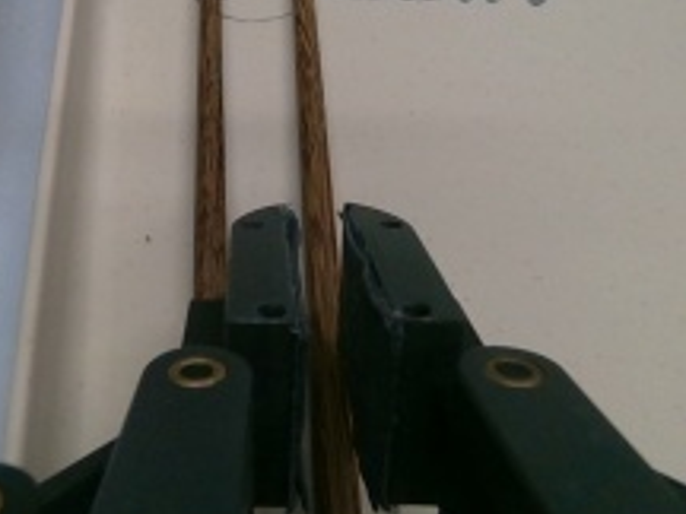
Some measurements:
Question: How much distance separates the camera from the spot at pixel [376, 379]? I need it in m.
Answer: I'd estimate 0.081 m.

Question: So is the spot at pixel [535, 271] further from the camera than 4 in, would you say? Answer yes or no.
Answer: Yes.

